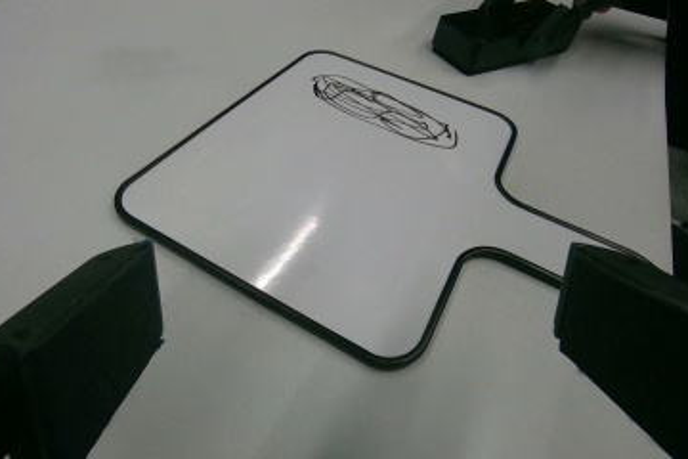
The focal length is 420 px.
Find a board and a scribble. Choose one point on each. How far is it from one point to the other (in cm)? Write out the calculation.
Board: at (318, 218), depth ≈ 20.3 cm
Scribble: at (385, 108), depth ≈ 27.2 cm
Gap across the image ≈ 8.7 cm
Depth gap = 27.2 − 20.3 = 6.9 cm
Straight-line distance = √(gap across the image² + depth gap²) = √(8.7² + 6.9²) = 11.1 cm
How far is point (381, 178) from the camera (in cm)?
22.7
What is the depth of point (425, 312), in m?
0.17
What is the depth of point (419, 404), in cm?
15.0
